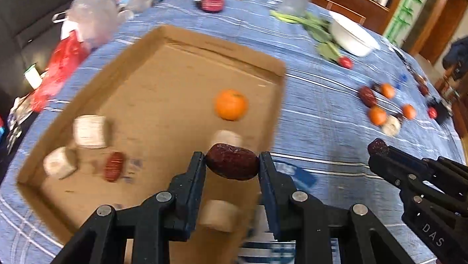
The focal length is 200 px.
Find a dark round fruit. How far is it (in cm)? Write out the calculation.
Position in the image: (228, 161)
Endpoints: (228, 178), (236, 146)
Size in pixels = √((236 − 228)² + (178 − 146)²) = 33 px
True size ≈ 1.9 cm
Distance from the camera = focal length × true size ÷ size in pixels = 200 × 1.9 ÷ 33 = 11.5 cm
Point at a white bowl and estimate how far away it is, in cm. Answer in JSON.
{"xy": [347, 32], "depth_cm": 37.6}
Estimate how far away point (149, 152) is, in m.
0.19
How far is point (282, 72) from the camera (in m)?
0.28
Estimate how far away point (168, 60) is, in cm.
28.9
